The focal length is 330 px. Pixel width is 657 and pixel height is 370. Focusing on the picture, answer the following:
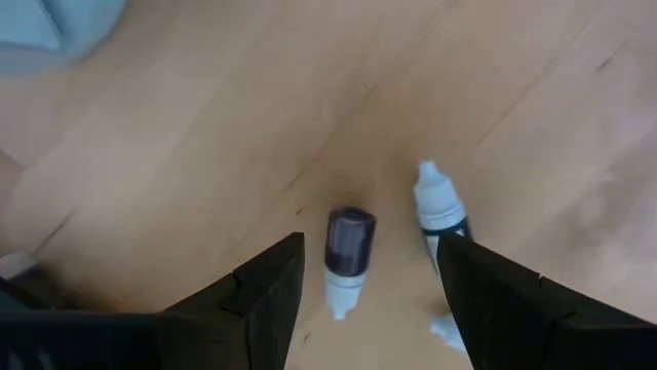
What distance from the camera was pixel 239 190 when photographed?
143mm

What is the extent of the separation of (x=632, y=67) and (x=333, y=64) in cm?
12.2

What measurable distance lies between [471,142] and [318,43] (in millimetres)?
75

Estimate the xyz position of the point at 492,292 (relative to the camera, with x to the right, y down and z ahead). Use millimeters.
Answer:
(35, 23, 73)

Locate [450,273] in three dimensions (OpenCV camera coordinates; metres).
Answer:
(0.033, 0.024, 0.094)

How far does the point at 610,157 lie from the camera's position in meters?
0.142

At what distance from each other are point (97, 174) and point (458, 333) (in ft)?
0.570

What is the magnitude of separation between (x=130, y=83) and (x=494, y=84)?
14.6 cm

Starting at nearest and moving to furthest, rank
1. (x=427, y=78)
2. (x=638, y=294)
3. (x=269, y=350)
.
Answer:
(x=269, y=350)
(x=427, y=78)
(x=638, y=294)

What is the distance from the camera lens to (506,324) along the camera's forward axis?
68 millimetres

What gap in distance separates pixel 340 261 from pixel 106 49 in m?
0.124

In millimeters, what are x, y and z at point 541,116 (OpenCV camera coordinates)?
(88, -30, 138)

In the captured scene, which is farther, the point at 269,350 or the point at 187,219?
the point at 187,219

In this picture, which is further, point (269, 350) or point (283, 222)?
point (283, 222)

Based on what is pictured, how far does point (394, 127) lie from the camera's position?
0.138 metres

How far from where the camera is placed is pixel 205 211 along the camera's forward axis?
0.145 m

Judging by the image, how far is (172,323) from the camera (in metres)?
0.038

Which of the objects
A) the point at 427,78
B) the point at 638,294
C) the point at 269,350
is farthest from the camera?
the point at 638,294

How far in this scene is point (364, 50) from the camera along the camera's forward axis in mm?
131

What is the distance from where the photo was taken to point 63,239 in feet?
0.480

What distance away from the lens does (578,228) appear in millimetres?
150

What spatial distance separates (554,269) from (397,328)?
7.8 cm
